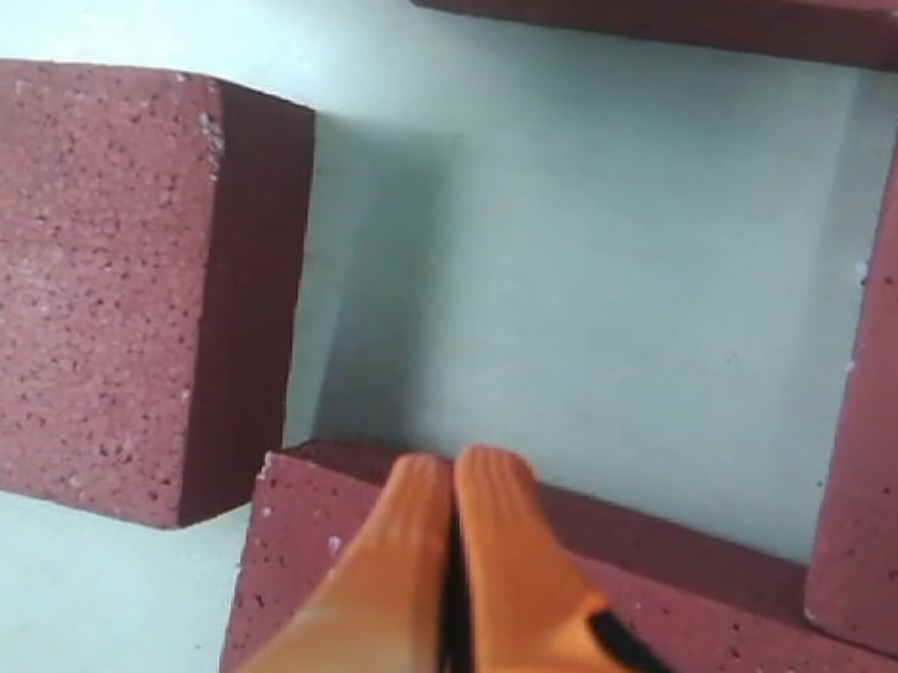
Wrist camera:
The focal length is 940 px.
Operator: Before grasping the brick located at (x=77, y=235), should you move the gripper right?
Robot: no
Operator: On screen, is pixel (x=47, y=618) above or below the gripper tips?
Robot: below
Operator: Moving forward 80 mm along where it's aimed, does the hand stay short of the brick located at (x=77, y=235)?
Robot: yes
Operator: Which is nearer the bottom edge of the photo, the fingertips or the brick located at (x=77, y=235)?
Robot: the fingertips
